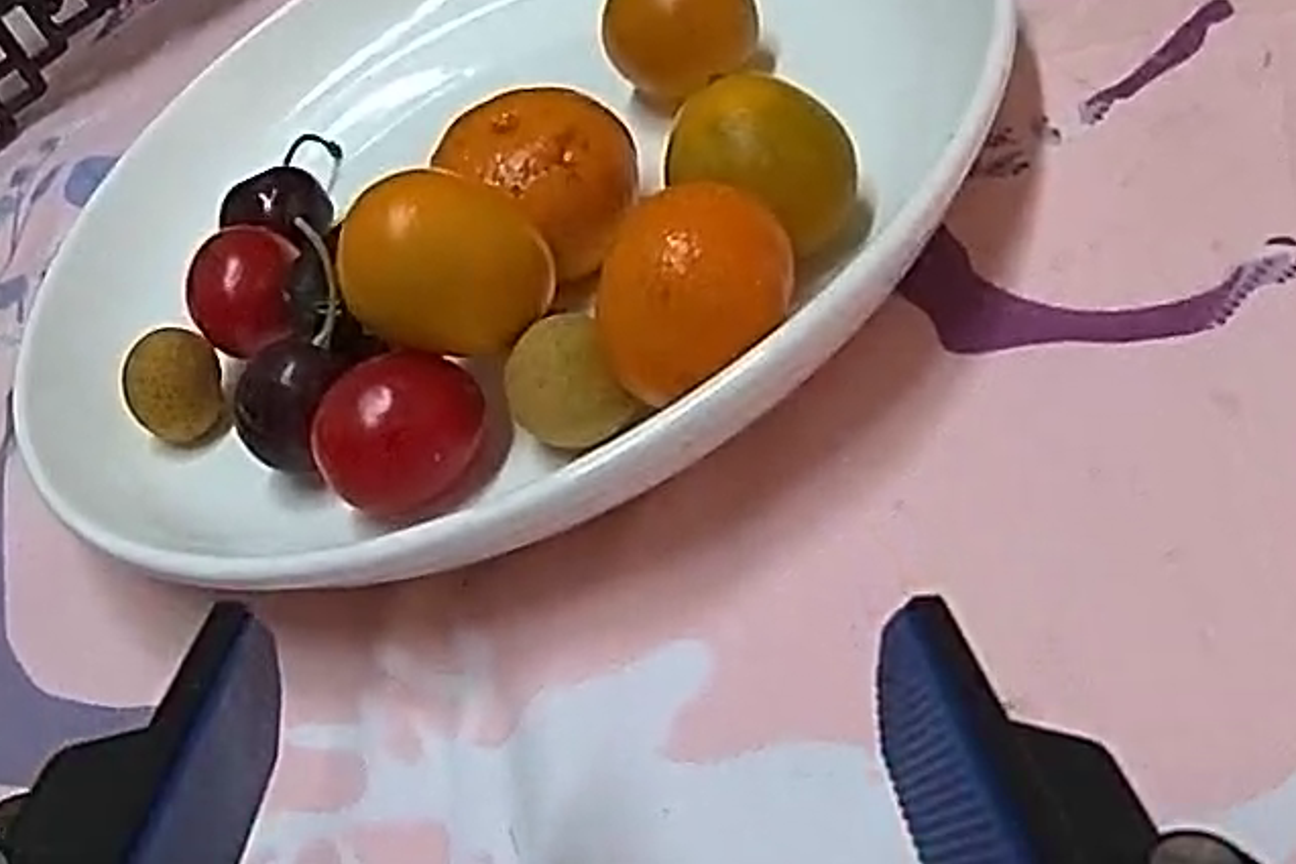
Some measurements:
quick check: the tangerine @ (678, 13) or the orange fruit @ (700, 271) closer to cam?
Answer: orange fruit
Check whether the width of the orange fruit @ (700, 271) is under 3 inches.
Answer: yes
